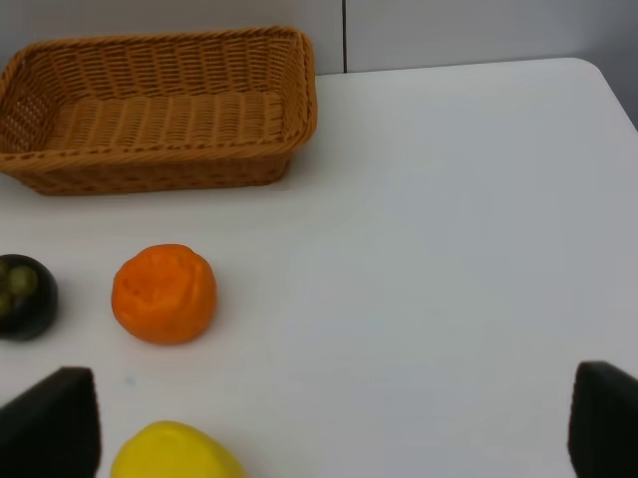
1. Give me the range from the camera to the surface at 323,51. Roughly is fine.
Estimated at 26 inches.
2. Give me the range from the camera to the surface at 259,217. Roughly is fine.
Estimated at 21 inches.
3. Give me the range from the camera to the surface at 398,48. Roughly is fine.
Estimated at 26 inches.
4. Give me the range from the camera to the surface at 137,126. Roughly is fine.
Estimated at 24 inches.
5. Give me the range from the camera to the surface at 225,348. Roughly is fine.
Estimated at 18 inches.
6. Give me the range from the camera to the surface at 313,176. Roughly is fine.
Estimated at 22 inches.
